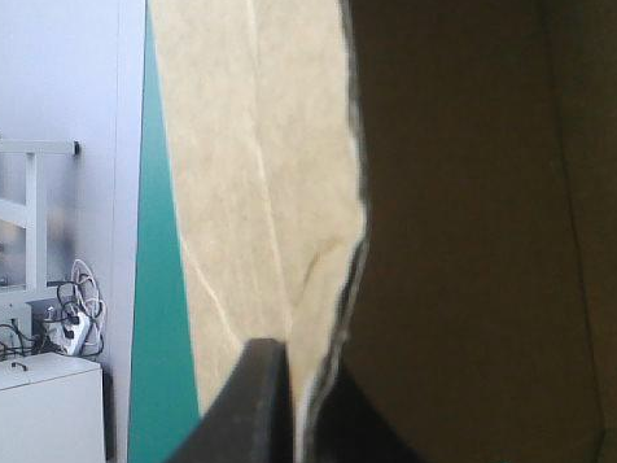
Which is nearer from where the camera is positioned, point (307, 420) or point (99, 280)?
point (307, 420)

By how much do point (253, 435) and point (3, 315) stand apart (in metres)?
3.804

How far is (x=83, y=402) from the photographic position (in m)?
2.829

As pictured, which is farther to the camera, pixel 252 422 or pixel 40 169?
pixel 40 169

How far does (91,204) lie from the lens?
2.802 meters

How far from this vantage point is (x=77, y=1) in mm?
2737

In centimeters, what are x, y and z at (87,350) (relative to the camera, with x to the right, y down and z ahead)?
(-101.9, 55.0, 295.7)

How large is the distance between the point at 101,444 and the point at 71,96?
156.3cm

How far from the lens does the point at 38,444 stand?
8.995ft

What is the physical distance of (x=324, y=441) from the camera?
3.20 inches

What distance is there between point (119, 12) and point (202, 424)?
8.942 ft

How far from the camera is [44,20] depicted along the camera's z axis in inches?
115.30

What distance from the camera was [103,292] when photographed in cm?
277.5

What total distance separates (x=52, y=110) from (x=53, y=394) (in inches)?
50.43

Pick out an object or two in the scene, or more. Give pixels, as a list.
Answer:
- box (462, 189)

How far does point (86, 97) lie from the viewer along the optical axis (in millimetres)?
2748

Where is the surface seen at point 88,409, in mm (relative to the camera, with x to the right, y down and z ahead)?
(-970, 783, 2844)

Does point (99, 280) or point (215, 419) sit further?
point (99, 280)
